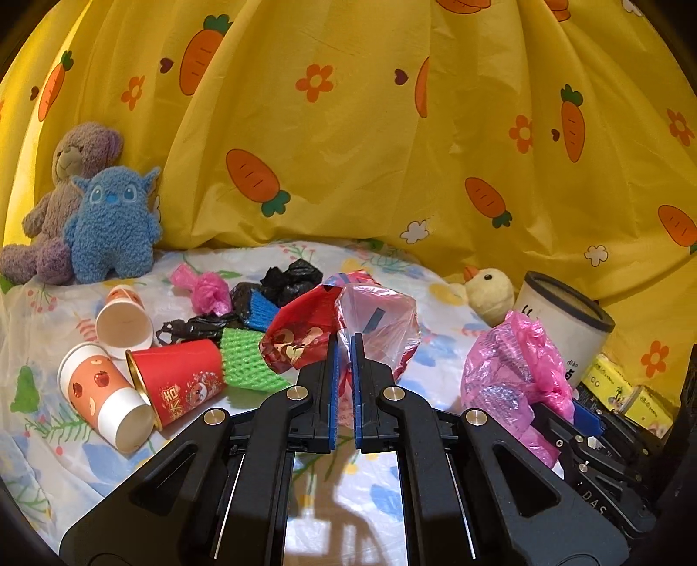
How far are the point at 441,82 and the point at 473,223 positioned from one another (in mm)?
380

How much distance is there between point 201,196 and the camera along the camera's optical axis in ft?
1.326

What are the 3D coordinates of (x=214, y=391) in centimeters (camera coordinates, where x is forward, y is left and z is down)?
(19.8, 11.5, 10.0)

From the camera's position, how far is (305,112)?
1.410 feet

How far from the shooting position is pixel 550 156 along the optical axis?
1.448ft

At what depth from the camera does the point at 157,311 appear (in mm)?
300

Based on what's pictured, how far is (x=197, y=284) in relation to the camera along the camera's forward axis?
0.309m

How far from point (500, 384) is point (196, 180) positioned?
0.470 m

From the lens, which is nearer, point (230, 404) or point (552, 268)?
point (230, 404)

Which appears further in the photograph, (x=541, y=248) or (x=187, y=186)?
(x=541, y=248)

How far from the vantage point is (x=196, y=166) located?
13.96 inches

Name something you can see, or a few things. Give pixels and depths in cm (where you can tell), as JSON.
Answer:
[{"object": "tipped red paper cup", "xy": [178, 379], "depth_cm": 16.8}, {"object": "carrot-print curtain", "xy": [392, 131], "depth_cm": 41.3}, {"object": "clear-and-red plastic bag", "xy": [375, 322]}, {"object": "purple bear", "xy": [73, 169]}, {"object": "yellow duck plush", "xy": [488, 292], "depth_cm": 51.9}, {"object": "small pink bag", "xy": [204, 290], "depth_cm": 30.3}]

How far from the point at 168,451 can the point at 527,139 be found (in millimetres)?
672

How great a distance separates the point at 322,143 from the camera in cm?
44.2

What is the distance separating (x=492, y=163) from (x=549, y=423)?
0.602m

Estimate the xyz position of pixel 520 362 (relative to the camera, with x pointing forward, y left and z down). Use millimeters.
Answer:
(136, -111, 54)

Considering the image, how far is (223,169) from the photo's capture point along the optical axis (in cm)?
43.5

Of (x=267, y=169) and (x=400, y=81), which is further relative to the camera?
(x=267, y=169)
